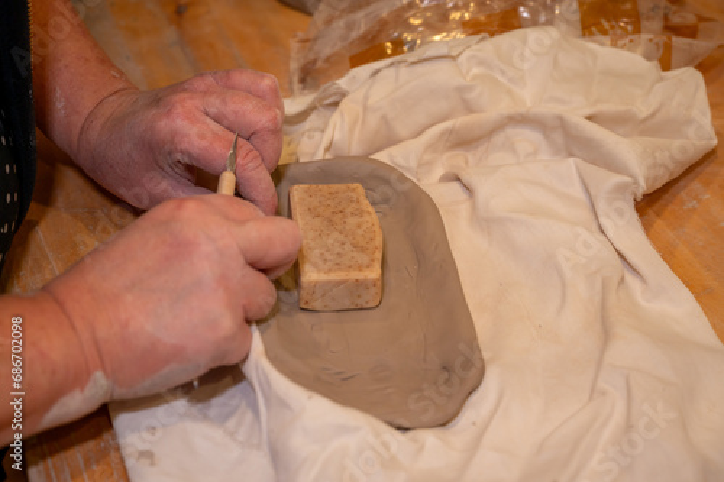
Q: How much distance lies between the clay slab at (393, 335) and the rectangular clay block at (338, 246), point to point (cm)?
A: The rectangular clay block at (338, 246) lies at a distance from the clay slab at (393, 335) of about 6.3 cm.
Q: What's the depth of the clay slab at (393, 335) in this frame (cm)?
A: Looking through the camera, the clay slab at (393, 335) is about 56.1 cm away.
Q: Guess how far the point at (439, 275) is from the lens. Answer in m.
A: Measured from the camera, the point at (439, 275) is 0.574 m away.
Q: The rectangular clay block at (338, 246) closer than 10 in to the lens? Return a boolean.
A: false
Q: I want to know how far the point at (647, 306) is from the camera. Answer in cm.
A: The camera sees the point at (647, 306) at a depth of 58.3 cm.
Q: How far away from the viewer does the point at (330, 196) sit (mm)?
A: Looking through the camera, the point at (330, 196) is about 601 mm away.
